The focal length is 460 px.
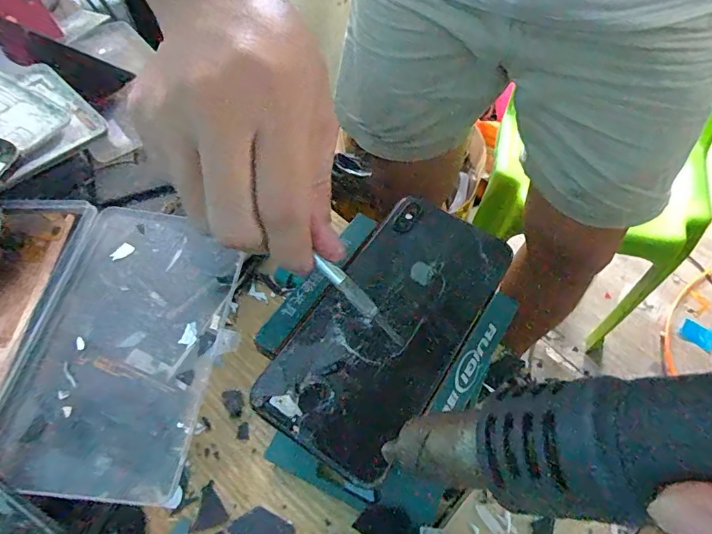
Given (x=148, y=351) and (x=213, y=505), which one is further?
(x=148, y=351)

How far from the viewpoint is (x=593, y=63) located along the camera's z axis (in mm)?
418

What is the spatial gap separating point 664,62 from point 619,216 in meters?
0.174

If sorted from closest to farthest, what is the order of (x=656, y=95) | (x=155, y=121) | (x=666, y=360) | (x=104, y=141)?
(x=155, y=121) → (x=104, y=141) → (x=656, y=95) → (x=666, y=360)

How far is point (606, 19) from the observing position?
391mm

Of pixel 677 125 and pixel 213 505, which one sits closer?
pixel 213 505

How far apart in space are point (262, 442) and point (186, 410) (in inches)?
2.08

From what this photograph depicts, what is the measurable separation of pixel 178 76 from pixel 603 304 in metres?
1.064

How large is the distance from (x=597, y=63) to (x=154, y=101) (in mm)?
400

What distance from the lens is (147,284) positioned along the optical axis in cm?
31.4

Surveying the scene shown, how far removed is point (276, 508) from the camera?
0.255 metres

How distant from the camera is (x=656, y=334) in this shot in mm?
1074

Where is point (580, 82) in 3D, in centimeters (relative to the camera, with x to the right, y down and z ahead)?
(21.6, -17.7, 43.4)

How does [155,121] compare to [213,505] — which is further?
[213,505]

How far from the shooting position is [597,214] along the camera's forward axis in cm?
53.5

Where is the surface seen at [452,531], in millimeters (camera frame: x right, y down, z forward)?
(52, 142, 244)

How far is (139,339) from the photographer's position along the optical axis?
299 millimetres

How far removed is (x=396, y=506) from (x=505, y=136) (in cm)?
71.0

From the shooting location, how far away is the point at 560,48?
42.2 cm

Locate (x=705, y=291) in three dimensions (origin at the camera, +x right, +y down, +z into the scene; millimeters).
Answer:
(858, 60, 1100)

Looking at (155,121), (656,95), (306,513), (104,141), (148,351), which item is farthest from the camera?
(656,95)

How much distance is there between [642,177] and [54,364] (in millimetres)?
562

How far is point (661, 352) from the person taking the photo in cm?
105.0
